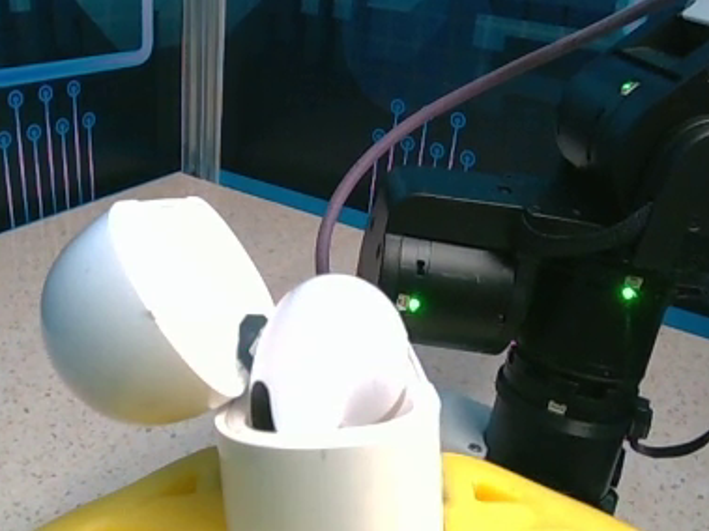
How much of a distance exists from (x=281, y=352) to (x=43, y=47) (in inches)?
30.17

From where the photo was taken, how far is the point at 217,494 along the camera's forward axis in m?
0.076

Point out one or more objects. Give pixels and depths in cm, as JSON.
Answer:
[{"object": "open charging case", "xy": [328, 513], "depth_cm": 6.1}]

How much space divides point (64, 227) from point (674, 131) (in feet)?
2.117

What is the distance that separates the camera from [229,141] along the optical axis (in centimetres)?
95.8

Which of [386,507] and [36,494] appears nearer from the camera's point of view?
[386,507]

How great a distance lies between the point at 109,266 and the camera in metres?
0.061

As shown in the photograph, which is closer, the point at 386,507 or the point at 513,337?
the point at 386,507

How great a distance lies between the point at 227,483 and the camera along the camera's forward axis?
6.6cm

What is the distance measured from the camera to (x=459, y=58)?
0.763 metres

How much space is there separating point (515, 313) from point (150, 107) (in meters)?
0.711

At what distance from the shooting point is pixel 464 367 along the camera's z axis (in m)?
0.585

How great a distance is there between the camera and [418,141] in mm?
818

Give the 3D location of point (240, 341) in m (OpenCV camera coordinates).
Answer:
(-0.011, 0.008, 0.073)

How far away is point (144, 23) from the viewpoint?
0.833 meters

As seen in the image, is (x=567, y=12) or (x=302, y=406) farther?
(x=567, y=12)

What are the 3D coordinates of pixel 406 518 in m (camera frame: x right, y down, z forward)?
(0.004, 0.022, 0.063)

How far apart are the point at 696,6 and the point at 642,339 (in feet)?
0.427
